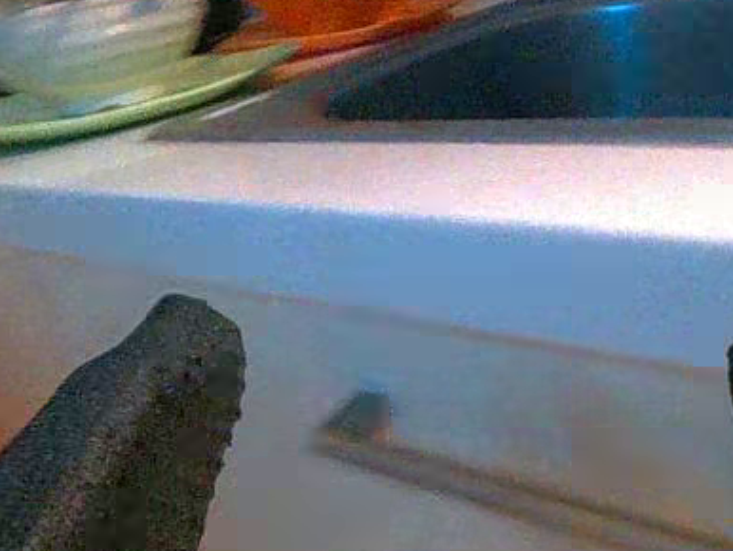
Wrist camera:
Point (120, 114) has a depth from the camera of 43.9 centimeters.
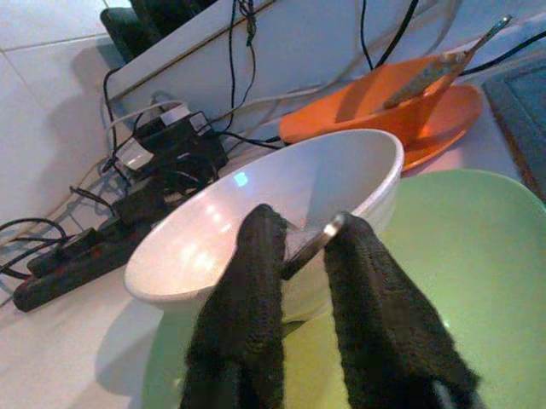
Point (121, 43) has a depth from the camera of 67.3 centimeters.
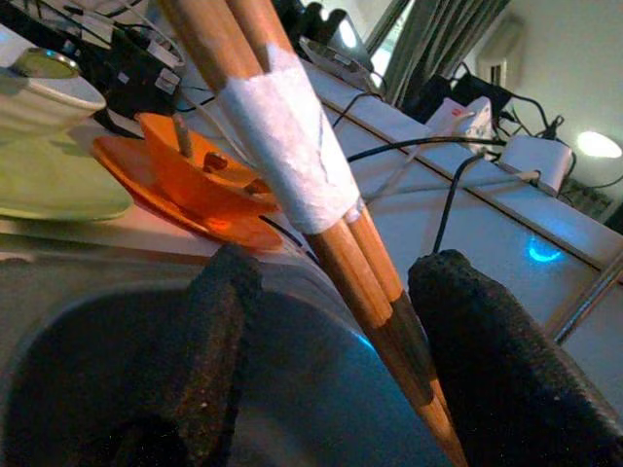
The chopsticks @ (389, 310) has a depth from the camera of 8.2 centimeters.
